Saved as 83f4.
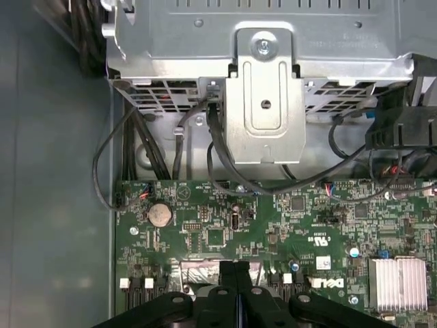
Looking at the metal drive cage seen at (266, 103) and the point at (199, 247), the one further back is the point at (199, 247).
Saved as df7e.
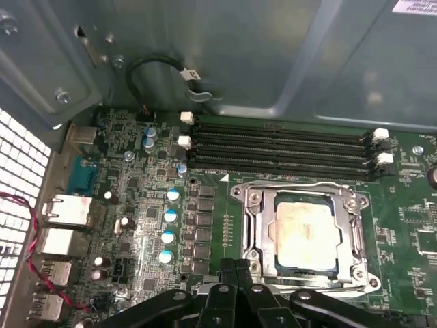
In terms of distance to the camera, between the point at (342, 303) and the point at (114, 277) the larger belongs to the point at (114, 277).
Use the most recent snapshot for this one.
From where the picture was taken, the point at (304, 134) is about 0.215 m away.
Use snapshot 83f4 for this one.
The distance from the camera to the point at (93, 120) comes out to 0.202 m.
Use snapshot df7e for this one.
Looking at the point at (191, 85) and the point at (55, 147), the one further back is the point at (191, 85).
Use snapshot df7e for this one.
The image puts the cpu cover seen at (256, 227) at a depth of 0.184 m.
